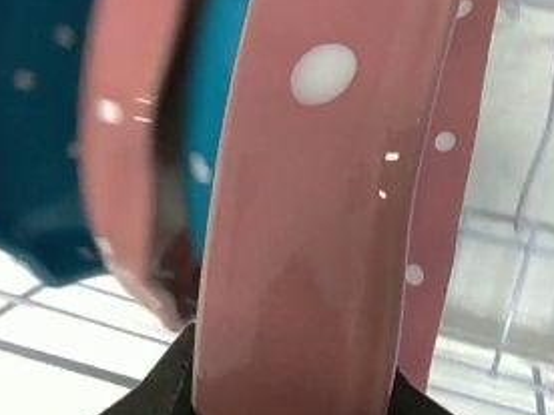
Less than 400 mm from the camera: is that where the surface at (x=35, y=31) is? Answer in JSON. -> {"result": true}
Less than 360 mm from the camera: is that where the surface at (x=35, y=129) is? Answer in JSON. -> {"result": true}
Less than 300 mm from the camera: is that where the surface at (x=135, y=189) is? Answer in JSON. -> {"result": true}
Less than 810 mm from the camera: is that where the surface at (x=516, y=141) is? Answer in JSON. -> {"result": true}
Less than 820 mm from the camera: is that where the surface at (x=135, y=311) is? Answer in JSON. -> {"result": true}
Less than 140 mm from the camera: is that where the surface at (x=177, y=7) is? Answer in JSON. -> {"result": false}
